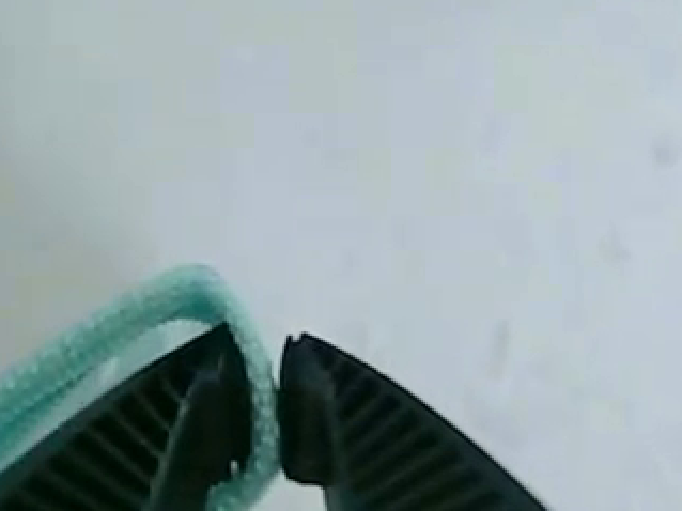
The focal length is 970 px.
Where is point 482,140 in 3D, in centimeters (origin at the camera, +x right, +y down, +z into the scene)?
(4.8, -3.9, 33.2)

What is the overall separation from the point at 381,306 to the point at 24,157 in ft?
0.438

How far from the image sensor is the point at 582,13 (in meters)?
0.342

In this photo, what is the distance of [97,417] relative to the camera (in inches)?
4.47

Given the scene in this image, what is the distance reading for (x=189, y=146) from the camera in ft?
1.086

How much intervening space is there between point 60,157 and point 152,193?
1.39 inches

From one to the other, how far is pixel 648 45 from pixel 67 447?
28.6 cm

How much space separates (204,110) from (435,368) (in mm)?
118

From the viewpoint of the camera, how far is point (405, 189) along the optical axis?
328 mm

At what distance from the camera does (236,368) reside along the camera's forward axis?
0.429 ft

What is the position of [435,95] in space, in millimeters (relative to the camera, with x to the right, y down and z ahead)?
(32, -55, 336)

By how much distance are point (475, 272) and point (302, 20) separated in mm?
108

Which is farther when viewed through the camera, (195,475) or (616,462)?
(616,462)

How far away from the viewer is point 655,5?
1.126ft

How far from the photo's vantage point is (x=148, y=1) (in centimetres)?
34.3

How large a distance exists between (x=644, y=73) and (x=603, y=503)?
14.3 cm

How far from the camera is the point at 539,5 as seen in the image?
0.343 meters

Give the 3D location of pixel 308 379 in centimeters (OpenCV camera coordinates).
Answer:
(-0.4, 1.6, 12.7)

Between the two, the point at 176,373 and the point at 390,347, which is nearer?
the point at 176,373

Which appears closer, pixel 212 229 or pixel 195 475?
pixel 195 475

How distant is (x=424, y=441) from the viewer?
110 millimetres
